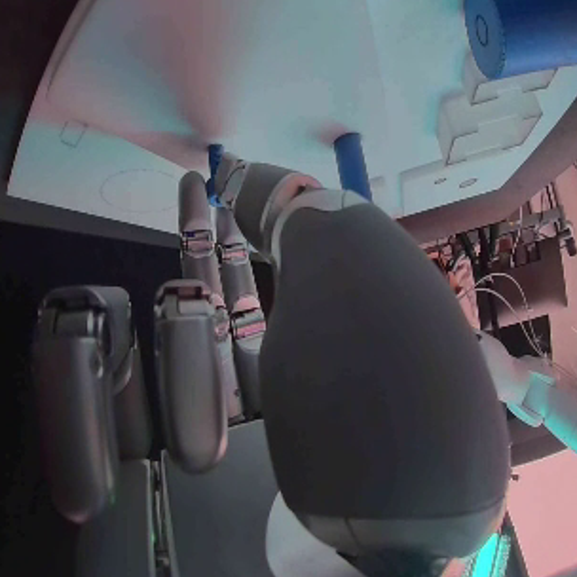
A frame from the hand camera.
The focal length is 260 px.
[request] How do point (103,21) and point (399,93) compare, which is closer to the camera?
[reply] point (103,21)
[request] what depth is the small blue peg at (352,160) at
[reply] 12.7 centimetres
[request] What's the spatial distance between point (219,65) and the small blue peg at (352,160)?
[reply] 7.7 centimetres
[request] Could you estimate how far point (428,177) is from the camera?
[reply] 20.7 centimetres
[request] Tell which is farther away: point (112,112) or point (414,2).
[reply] point (112,112)
